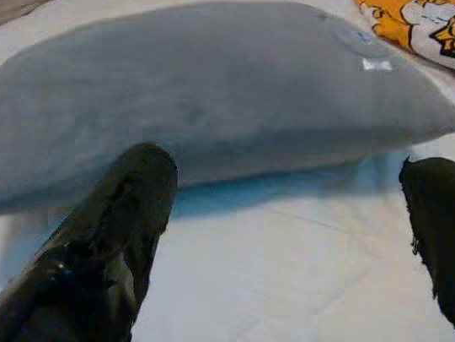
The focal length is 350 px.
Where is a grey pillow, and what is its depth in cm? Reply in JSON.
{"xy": [248, 89], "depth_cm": 26.8}
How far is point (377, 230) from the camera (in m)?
0.318
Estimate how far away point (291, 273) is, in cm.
28.7
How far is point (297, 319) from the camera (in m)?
0.263
